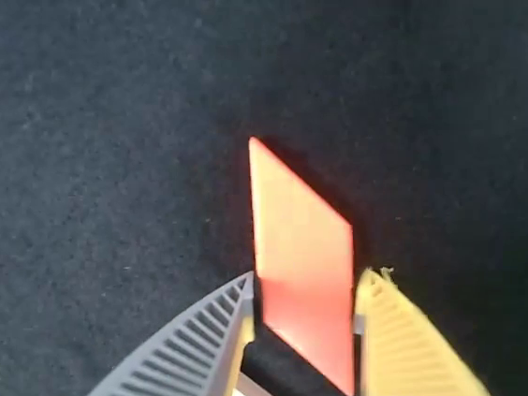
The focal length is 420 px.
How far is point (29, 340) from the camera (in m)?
0.138
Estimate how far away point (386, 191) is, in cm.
11.9
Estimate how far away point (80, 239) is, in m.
0.129
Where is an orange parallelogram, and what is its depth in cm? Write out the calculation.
Position in the image: (304, 241)
Edges: (257, 269), (352, 263)
Size in the image = √((352 − 257)² + (269 − 263)²) = 95 px
Physical size ≈ 2.7 cm
Depth = focal length × physical size / size in the image = 420 × 2.7 / 95 = 11.9 cm
